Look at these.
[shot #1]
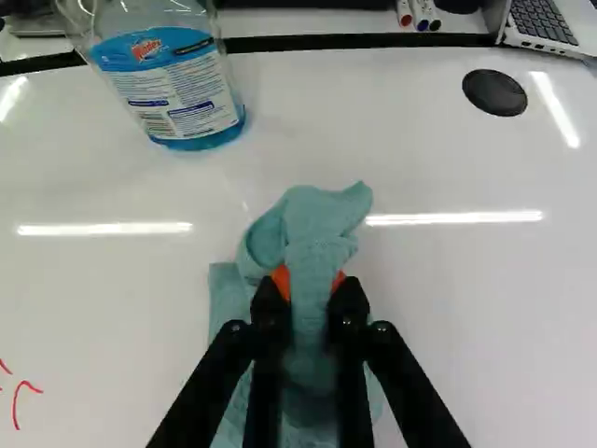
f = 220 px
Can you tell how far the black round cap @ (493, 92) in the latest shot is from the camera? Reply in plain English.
Its depth is about 11.7 inches.
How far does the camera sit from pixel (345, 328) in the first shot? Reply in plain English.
I'd estimate 4.7 inches.
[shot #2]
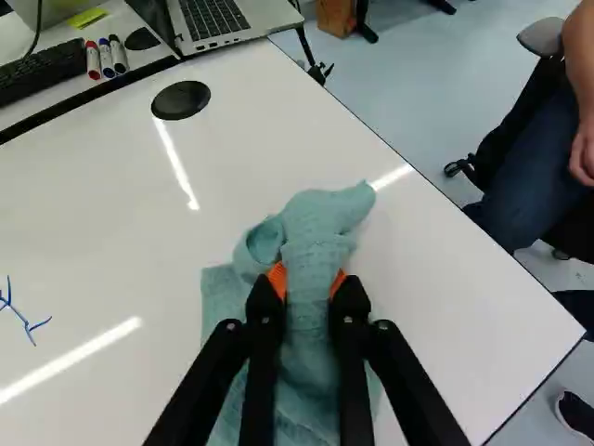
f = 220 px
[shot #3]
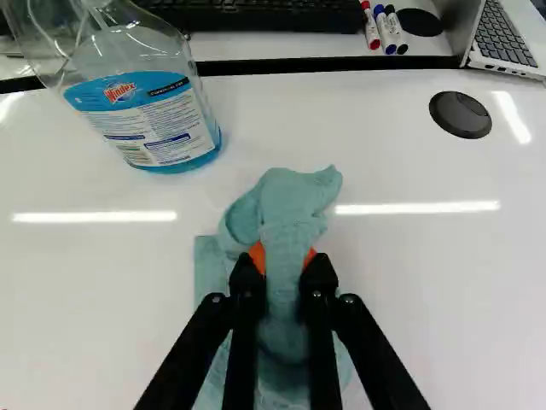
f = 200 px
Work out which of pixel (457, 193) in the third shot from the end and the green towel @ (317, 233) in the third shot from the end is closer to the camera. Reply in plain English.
The green towel @ (317, 233) in the third shot from the end is in front.
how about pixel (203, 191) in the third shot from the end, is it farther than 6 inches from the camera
yes
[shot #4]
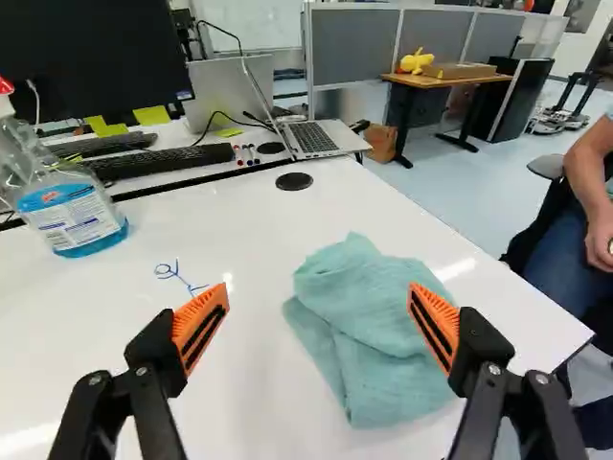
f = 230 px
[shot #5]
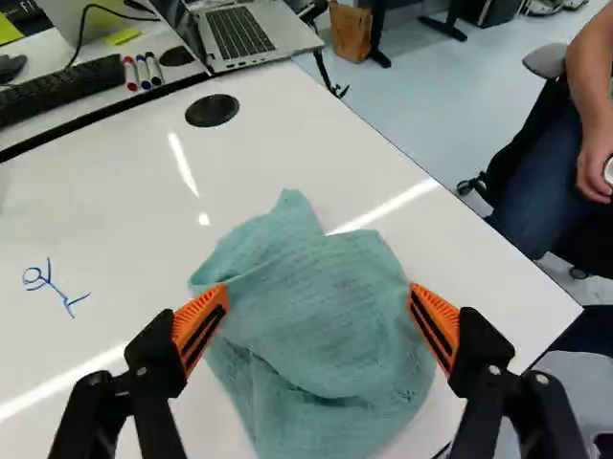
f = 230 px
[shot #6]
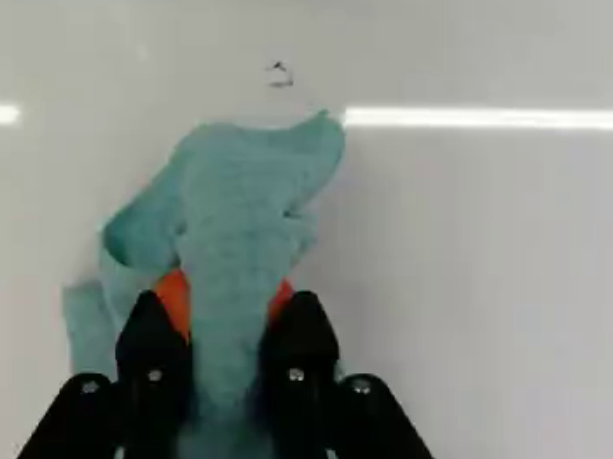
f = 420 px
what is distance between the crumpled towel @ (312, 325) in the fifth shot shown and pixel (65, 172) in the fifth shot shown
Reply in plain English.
My estimate is 16.7 inches.
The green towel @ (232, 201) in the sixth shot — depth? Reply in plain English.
Estimated at 5.6 inches.
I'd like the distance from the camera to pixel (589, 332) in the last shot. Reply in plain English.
10.8 inches.
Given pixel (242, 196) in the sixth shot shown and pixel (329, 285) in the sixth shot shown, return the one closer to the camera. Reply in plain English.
Pixel (242, 196) in the sixth shot shown is closest.
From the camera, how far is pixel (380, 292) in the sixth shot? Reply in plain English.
About 9.8 inches.
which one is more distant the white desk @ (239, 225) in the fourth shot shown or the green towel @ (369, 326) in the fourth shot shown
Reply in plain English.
The more distant is the white desk.
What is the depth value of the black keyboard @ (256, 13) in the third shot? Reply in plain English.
The camera is 12.5 inches from the black keyboard @ (256, 13) in the third shot.
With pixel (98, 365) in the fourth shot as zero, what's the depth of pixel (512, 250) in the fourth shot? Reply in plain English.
That's about 21.7 inches.
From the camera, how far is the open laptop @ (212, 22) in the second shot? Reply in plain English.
It's roughly 15.5 inches from the lens.
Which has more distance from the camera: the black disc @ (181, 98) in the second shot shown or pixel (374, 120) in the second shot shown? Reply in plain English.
Pixel (374, 120) in the second shot shown.
